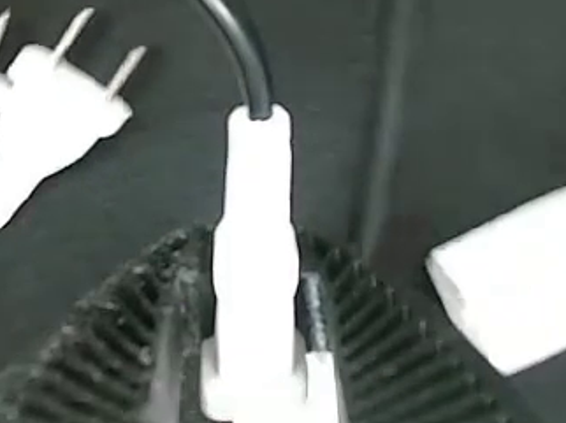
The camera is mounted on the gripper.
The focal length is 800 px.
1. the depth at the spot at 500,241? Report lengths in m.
0.182 meters
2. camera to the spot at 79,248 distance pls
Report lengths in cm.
18.8 centimeters
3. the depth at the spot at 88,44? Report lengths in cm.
17.1 centimeters
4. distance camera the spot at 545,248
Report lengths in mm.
177 millimeters
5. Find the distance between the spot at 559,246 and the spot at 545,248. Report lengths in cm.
0.3 centimeters
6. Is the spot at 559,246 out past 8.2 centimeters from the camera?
Yes
